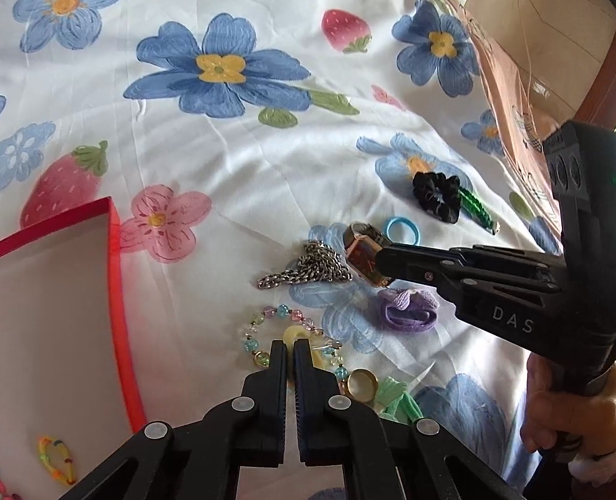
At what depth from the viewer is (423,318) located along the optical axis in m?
0.20

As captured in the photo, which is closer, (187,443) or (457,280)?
(187,443)

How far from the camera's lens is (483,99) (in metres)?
0.51

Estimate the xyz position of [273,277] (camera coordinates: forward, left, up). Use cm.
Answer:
(19.6, 2.4, -1.9)

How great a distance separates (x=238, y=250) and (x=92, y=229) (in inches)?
4.88

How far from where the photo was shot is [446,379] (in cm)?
16.6

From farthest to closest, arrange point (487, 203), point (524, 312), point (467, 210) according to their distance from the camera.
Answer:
point (487, 203) > point (467, 210) > point (524, 312)

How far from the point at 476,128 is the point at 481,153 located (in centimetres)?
5.9

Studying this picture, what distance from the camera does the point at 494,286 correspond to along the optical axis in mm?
106

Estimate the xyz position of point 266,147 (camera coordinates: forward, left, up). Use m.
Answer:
(0.272, 0.040, 0.105)

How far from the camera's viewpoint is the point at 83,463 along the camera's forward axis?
0.278 ft

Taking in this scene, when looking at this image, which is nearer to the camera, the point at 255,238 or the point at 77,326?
the point at 77,326

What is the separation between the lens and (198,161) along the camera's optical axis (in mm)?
241

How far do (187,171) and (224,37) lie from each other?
31.4 cm

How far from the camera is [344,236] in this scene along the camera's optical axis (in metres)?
0.20

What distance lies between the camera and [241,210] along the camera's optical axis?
222 mm

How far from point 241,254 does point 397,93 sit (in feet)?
1.78

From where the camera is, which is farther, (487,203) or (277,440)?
(487,203)

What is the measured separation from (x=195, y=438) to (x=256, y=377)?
33 mm

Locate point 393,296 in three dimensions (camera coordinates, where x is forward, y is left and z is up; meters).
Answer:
(0.194, -0.062, -0.033)

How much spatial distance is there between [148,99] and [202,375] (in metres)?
0.34

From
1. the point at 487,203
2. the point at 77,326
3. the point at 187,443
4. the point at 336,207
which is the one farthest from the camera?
the point at 487,203

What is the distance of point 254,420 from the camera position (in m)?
0.07
